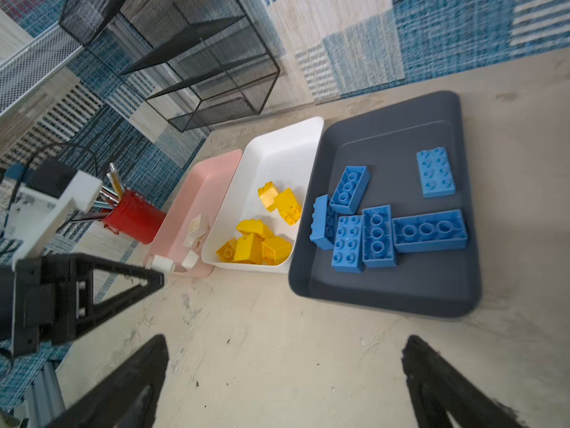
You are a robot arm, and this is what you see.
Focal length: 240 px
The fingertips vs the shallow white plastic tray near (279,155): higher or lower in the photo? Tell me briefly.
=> In the photo, the fingertips appear lower than the shallow white plastic tray near (279,155).
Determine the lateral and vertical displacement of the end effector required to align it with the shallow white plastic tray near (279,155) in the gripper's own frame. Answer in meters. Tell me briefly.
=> Move the gripper 0.009 metres left and 0.042 metres down.
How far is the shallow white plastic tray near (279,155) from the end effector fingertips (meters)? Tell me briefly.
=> About 0.442 metres.
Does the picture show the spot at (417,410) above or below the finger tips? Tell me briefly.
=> The spot at (417,410) appears below the finger tips in the picture.
